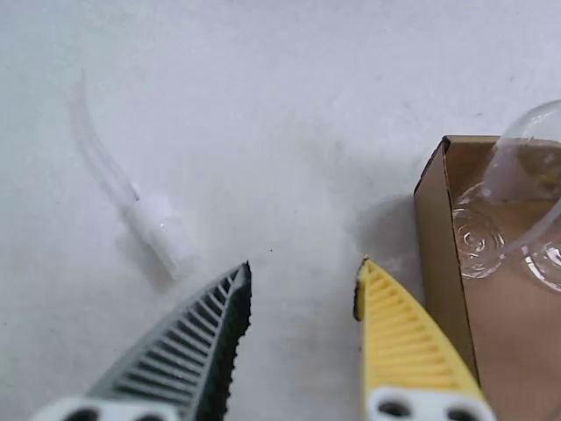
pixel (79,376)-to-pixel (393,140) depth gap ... 6 centimeters.
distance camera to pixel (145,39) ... 25 centimeters.
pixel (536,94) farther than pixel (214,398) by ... 15 centimeters.
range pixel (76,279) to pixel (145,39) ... 15 centimeters.
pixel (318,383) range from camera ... 17 centimeters.
